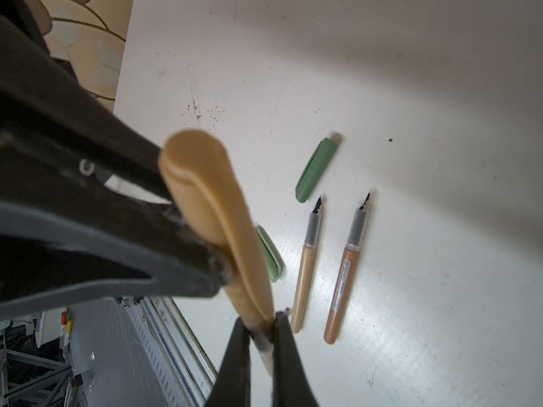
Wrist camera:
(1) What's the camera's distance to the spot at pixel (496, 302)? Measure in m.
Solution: The camera is separated from the spot at pixel (496, 302) by 0.146 metres.
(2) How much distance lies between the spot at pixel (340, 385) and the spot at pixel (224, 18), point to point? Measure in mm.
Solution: The spot at pixel (340, 385) and the spot at pixel (224, 18) are 402 millimetres apart.
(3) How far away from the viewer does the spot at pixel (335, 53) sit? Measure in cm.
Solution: The spot at pixel (335, 53) is at a depth of 20.3 centimetres.
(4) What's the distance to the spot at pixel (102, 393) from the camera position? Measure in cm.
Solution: In this image, the depth of the spot at pixel (102, 393) is roughly 53.8 centimetres.
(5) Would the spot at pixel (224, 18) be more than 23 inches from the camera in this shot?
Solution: no
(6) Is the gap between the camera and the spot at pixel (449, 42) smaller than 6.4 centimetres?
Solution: no
